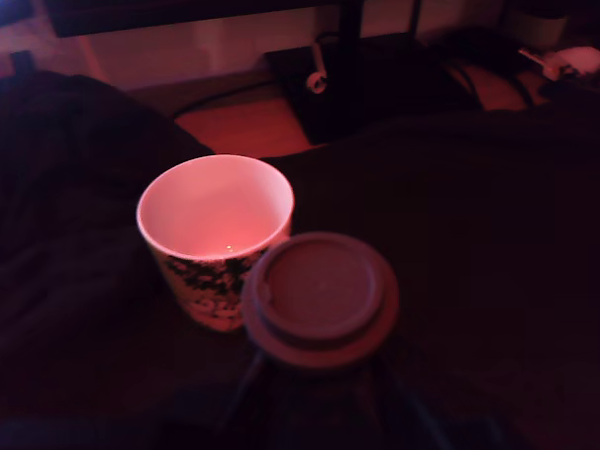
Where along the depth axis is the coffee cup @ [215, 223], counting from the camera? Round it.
29 centimeters.
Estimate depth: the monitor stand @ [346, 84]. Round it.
47 centimeters.
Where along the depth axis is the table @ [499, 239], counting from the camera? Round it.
32 centimeters.
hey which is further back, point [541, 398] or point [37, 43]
Point [37, 43].
